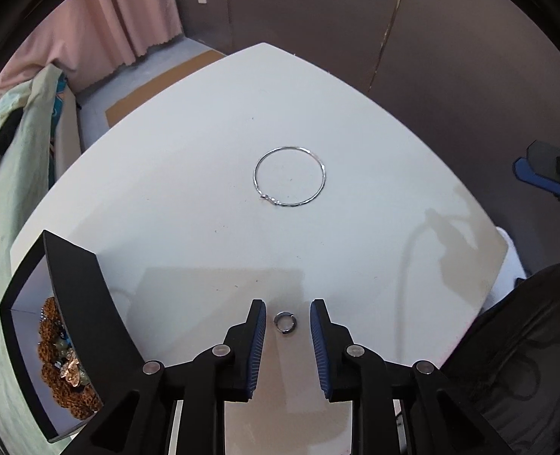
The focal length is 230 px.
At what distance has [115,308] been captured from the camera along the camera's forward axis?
0.130 m

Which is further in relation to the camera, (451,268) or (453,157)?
(453,157)

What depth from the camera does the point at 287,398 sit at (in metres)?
0.109

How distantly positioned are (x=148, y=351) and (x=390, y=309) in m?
0.159

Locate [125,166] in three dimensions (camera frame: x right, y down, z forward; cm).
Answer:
(-13.8, -5.8, 17.1)

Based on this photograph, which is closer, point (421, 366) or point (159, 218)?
point (421, 366)

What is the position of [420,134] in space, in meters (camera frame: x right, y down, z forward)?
(0.352, -0.245, 0.479)

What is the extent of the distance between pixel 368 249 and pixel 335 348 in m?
0.081

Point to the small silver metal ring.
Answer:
(283, 322)

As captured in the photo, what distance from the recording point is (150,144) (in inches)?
6.99

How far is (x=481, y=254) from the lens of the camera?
0.132 metres

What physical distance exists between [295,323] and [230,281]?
0.046 metres

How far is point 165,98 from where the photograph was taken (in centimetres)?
20.0

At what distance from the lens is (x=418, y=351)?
0.114 meters

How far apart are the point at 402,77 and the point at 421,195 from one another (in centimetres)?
46.2

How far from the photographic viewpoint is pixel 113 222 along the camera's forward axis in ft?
0.499

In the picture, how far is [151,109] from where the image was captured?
196 millimetres

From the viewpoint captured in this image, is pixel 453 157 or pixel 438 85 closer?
pixel 438 85
